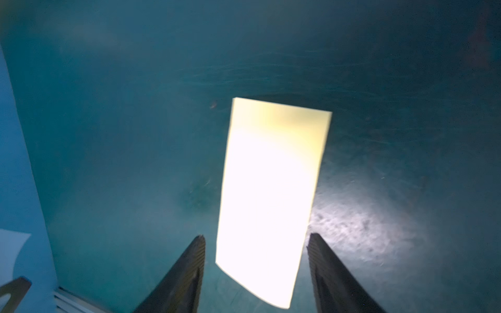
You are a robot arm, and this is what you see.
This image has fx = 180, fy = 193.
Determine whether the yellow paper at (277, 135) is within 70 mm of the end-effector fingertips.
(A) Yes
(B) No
(B) No
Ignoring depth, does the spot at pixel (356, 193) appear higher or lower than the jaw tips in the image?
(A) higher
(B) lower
(A) higher
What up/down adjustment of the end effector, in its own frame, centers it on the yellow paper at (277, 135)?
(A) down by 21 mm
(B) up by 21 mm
(B) up by 21 mm
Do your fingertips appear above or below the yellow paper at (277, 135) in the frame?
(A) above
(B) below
(B) below
